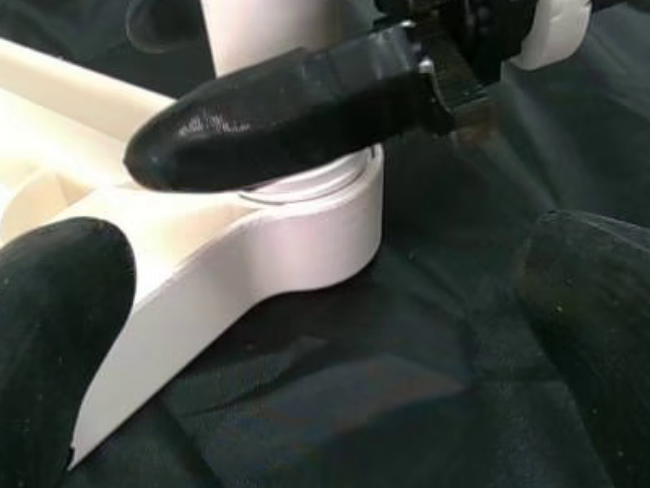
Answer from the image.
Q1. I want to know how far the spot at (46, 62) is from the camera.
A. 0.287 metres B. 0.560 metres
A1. A

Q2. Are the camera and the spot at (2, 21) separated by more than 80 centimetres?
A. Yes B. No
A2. B

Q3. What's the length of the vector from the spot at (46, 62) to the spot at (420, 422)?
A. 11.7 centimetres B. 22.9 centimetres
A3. B

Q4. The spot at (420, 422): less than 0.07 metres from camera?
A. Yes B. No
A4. B

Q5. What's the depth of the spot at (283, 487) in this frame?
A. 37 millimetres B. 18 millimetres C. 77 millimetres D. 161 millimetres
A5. D

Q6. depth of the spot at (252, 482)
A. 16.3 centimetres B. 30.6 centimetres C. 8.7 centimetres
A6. A

